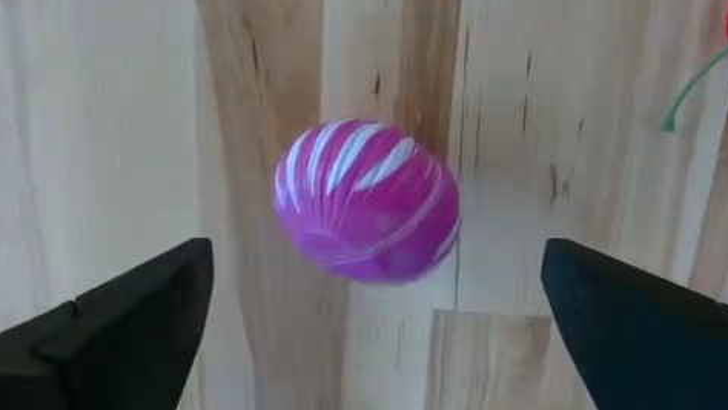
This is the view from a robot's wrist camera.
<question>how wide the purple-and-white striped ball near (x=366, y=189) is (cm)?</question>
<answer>approx. 5.5 cm</answer>
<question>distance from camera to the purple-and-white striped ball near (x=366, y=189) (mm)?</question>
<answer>approx. 135 mm</answer>
